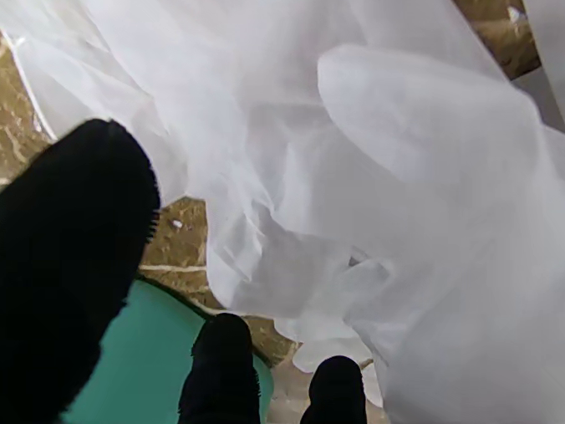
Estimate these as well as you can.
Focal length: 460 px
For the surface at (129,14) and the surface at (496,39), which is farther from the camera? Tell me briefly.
The surface at (129,14), I'd say.
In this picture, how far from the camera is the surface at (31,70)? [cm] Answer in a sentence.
That's 17cm.
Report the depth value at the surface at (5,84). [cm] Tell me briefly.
About 18cm.
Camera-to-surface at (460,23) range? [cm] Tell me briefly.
Roughly 12cm.
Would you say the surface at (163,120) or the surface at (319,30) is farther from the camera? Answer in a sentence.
The more distant is the surface at (163,120).
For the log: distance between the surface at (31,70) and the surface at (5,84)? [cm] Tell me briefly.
Looks like 2cm.
